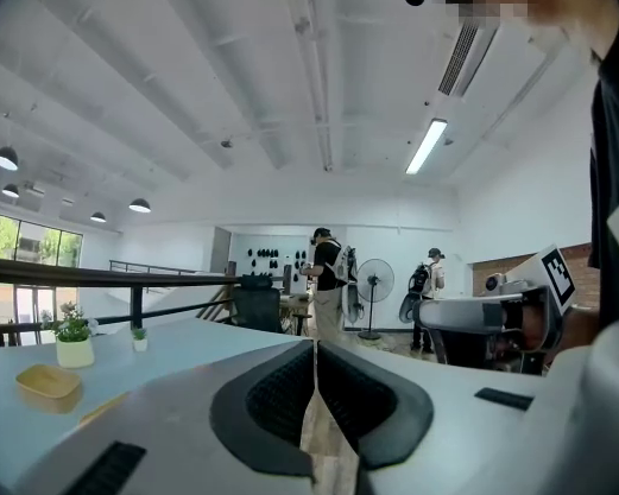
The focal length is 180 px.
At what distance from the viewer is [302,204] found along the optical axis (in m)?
3.806

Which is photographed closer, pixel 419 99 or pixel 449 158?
pixel 419 99

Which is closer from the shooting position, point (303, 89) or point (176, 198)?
point (303, 89)

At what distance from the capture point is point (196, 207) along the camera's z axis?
423.4cm

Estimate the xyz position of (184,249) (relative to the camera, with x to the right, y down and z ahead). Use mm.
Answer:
(-3320, 48, 4247)

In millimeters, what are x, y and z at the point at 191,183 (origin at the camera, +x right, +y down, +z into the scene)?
(-3240, -1787, 4328)

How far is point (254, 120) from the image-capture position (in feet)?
8.895

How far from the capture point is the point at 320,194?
149.08 inches

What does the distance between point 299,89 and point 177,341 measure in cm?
307.8

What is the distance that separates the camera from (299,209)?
3.797 metres

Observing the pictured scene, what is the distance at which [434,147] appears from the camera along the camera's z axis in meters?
2.506

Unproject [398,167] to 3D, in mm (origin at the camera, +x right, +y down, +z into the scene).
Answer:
(1876, -1698, 3410)

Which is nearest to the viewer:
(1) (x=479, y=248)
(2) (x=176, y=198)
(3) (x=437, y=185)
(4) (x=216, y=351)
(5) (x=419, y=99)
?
(4) (x=216, y=351)

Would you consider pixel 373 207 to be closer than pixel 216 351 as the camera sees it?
No

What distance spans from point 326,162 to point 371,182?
106.3 cm

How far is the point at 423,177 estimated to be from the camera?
3398 millimetres

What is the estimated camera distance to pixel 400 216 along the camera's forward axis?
3459 millimetres

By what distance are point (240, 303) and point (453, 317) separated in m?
1.768

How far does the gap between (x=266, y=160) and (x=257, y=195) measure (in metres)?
0.840

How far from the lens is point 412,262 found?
333.6cm

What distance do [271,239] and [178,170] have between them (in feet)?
11.030

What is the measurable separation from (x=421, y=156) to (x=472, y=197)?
1.723 metres

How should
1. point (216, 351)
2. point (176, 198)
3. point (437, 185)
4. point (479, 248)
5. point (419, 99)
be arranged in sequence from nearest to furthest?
1. point (216, 351)
2. point (419, 99)
3. point (479, 248)
4. point (437, 185)
5. point (176, 198)
